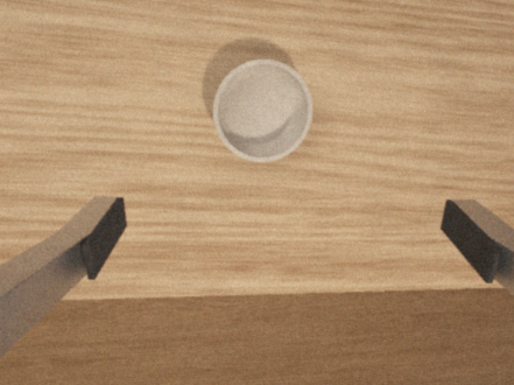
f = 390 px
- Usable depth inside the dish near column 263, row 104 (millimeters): 23
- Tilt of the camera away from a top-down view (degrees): 21
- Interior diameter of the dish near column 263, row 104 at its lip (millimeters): 86
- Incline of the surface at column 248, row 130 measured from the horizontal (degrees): 0
